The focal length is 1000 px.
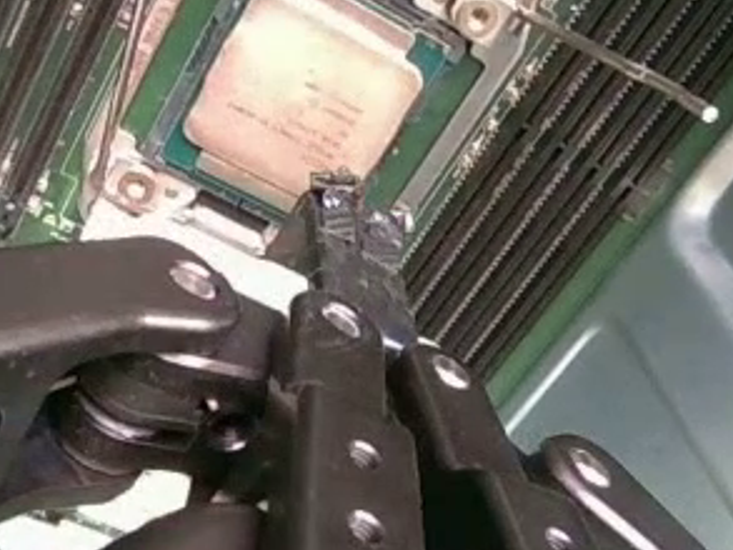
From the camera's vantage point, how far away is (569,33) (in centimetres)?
22.0

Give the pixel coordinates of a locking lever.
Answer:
[629,68]

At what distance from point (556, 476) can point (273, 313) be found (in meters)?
0.041

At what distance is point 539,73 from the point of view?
228 mm

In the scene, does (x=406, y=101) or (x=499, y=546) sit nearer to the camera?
(x=499, y=546)

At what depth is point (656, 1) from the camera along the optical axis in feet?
0.726

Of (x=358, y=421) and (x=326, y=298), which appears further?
(x=326, y=298)

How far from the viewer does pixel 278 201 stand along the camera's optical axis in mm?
230

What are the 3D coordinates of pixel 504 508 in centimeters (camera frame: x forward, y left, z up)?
(10.0, -1.4, -2.3)

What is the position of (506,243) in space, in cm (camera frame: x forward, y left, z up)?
(24.7, -3.4, 0.7)

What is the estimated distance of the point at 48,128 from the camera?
218 mm

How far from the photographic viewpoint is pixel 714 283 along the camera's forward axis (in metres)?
0.224

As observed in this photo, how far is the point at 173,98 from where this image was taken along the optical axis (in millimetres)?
219

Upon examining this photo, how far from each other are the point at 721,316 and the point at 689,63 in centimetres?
5.8

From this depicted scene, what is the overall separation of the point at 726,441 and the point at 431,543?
0.352 feet

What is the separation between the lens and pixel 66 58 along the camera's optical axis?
211mm

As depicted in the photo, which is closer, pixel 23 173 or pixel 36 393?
pixel 36 393

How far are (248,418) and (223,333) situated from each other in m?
0.011
